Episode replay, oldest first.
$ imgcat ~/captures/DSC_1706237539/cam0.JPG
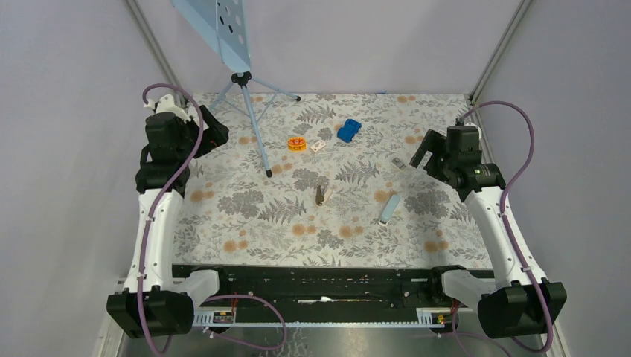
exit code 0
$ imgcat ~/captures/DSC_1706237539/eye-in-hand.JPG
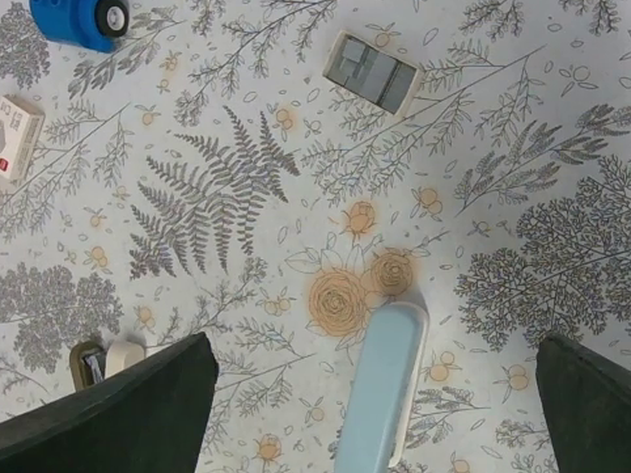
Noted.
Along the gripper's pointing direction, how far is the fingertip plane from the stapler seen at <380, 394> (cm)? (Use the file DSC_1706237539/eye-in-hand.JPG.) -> About 6.9 centimetres, forward only.
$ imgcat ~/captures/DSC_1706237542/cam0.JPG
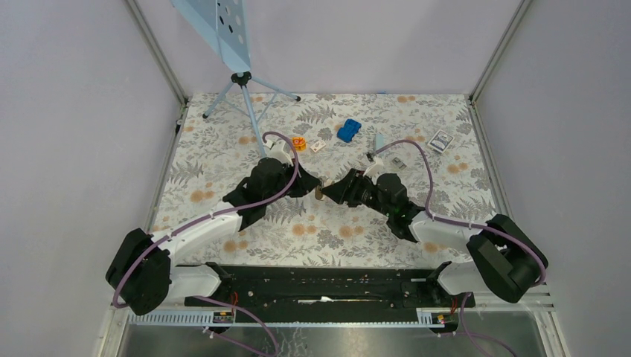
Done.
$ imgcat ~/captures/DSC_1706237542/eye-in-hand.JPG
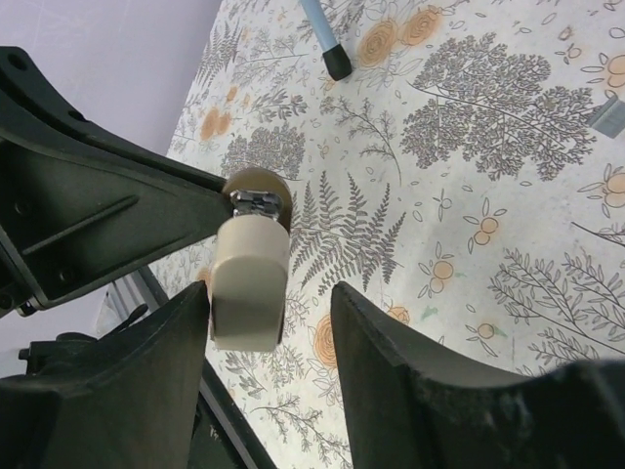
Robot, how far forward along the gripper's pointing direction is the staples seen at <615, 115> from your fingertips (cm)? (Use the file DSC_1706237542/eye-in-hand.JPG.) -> 9.2 centimetres more.
